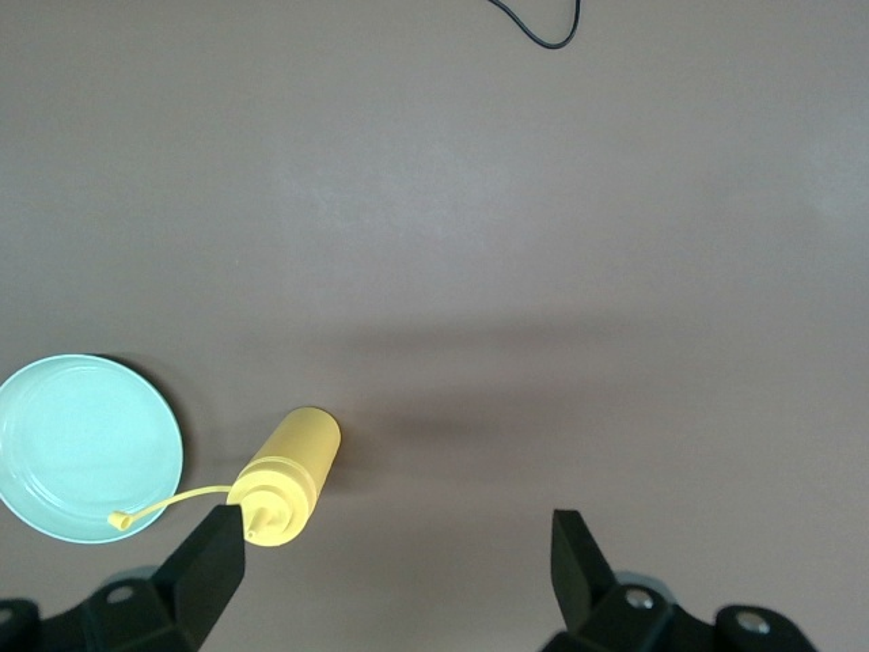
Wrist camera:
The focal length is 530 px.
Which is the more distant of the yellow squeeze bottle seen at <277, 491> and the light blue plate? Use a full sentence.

Depth comparison of the yellow squeeze bottle seen at <277, 491> and the light blue plate: the farther is the light blue plate.

